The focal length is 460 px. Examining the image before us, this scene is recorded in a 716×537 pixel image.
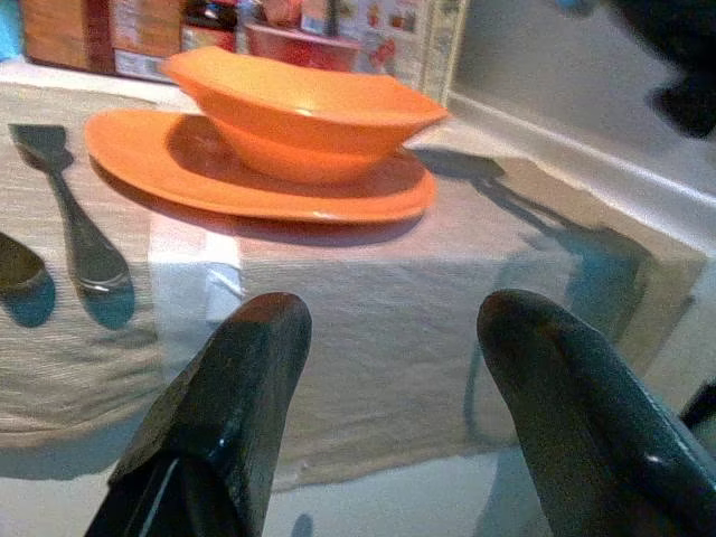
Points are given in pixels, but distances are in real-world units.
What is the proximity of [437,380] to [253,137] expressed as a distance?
0.194 m

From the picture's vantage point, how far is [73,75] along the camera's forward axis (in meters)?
0.488

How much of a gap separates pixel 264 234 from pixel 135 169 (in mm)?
81

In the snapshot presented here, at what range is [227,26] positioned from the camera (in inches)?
19.46

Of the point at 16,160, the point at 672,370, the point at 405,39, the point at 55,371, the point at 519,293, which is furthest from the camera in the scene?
the point at 405,39

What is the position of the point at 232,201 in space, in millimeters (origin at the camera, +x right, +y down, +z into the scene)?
(-67, -34, 235)

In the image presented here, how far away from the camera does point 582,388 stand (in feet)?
0.211

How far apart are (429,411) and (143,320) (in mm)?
203

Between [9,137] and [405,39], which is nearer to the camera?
[9,137]

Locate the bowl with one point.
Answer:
(302,112)

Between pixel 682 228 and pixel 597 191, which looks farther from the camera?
pixel 597 191

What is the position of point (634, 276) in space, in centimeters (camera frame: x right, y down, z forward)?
(18.6, 0.6, 30.8)

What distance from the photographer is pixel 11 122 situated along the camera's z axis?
29.1 centimetres

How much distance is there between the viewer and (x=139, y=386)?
0.725 ft

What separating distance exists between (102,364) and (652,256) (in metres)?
0.334

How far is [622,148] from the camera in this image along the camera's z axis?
0.398 meters

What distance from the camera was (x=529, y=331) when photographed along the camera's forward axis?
0.266 ft

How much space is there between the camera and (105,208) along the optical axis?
0.722ft
